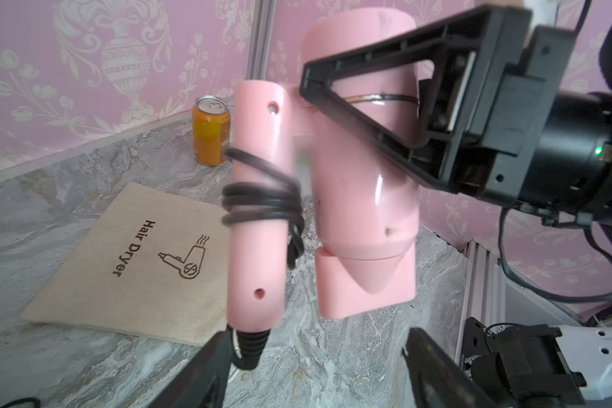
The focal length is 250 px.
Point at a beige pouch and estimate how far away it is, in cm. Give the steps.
Position in the image: (122, 258)
Edge pixels: (121, 332), (142, 185)
Apparent span = √((142 - 121)² + (332 - 185)²) = 148 px
True span ≈ 21.9 cm
Distance from the camera = focal length × true span / apparent span = 250 × 21.9 / 148 = 37.0 cm
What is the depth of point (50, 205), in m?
0.363
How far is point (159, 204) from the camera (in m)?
0.414
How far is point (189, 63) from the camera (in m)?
0.548
